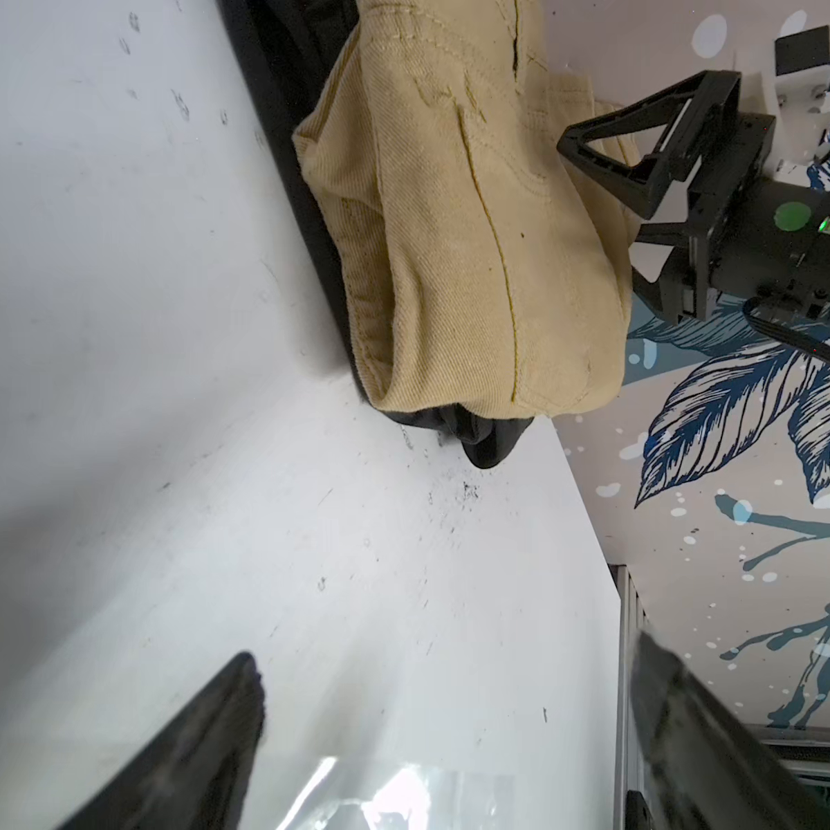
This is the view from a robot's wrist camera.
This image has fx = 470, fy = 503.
1. Hey, is the hand aimed at the tan cloth trousers at (481, 240) to within about 2.7 centimetres?
no
